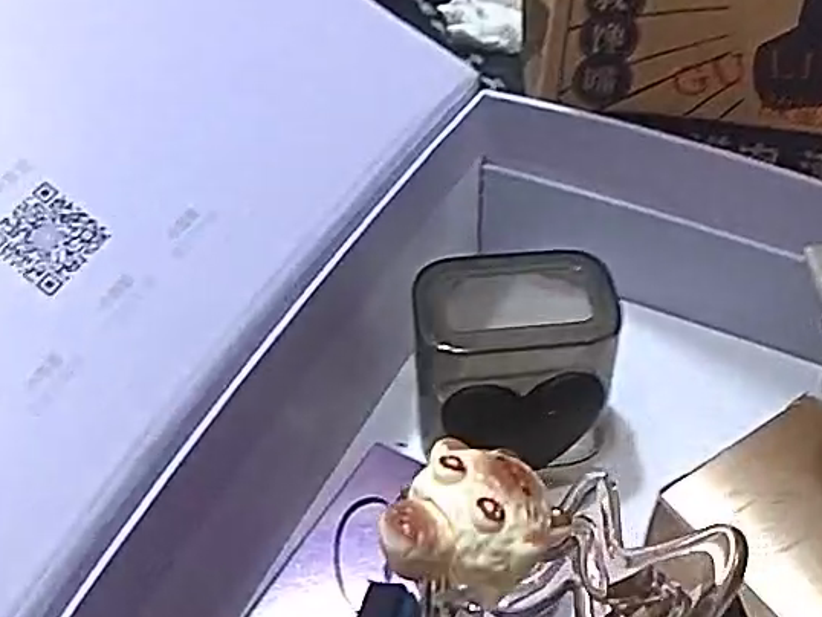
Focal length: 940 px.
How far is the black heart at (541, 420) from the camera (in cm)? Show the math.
True size ≈ 3.4 cm
Edge pixels: (445, 434), (600, 412)
Size in the image = sqrt((600 - 445)^2 + (434 - 412)^2) = 157 px
Depth = focal length * true size / size in the image = 940 * 3.4 / 157 = 20.4 cm
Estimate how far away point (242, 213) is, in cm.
17.8
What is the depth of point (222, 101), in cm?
18.8
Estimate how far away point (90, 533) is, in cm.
13.8
